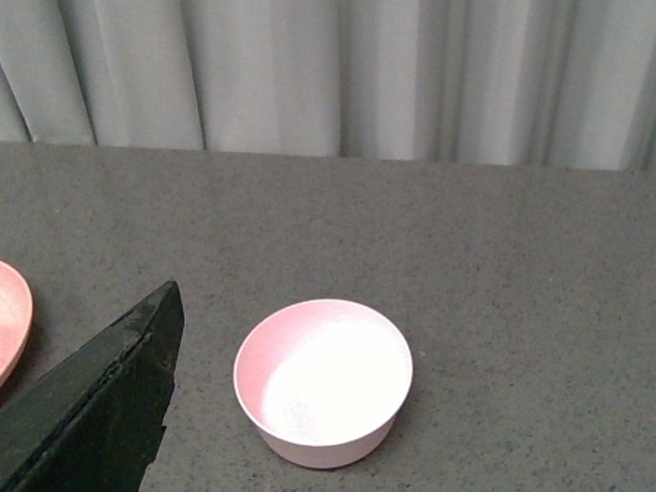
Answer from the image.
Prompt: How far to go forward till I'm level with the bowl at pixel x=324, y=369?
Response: 232 mm.

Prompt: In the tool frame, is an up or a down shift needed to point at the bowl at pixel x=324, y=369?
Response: Down.

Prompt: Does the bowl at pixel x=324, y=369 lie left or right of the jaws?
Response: Left.

